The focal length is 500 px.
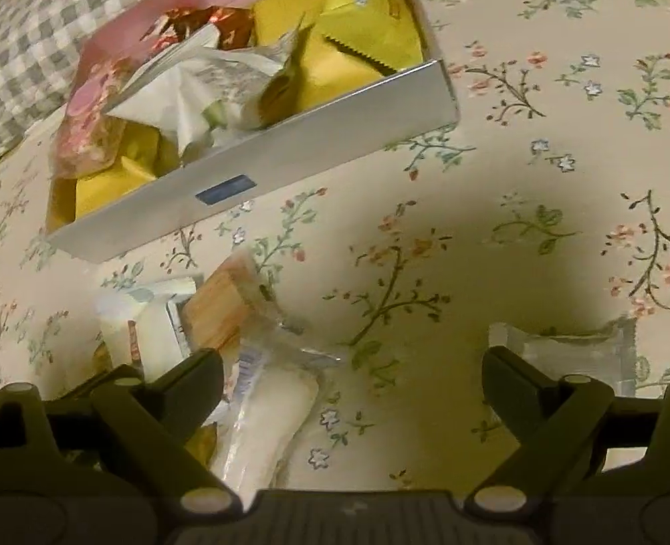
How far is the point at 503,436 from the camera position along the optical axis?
180 mm

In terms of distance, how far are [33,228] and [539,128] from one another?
37.3 centimetres

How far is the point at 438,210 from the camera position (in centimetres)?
22.2

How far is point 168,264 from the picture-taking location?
281 mm

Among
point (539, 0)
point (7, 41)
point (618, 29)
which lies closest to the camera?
point (618, 29)

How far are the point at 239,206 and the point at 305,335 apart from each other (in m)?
0.09

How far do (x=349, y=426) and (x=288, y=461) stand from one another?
3.3 cm

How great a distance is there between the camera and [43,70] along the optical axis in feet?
1.22

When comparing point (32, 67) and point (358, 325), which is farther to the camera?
point (32, 67)

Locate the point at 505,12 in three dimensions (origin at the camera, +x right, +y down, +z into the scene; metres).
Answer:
(0.097, -0.147, 0.244)

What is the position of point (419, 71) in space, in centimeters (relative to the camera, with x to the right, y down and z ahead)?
(3.6, -8.5, 19.7)

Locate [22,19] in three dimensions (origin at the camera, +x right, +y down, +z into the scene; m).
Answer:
(-0.307, -0.237, 0.366)

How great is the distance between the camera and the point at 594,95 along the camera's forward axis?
0.686 ft

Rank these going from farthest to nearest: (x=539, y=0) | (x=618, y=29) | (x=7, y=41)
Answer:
(x=7, y=41), (x=539, y=0), (x=618, y=29)

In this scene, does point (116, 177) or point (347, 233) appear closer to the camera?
point (347, 233)

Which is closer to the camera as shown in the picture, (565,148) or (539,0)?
(565,148)

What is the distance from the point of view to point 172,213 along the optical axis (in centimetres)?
26.6

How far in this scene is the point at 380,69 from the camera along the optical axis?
238mm

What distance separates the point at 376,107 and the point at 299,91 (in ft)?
0.14

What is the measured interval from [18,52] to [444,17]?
1.250 ft

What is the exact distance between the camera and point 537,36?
0.23 m

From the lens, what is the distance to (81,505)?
53 millimetres

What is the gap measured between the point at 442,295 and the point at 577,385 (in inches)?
4.74
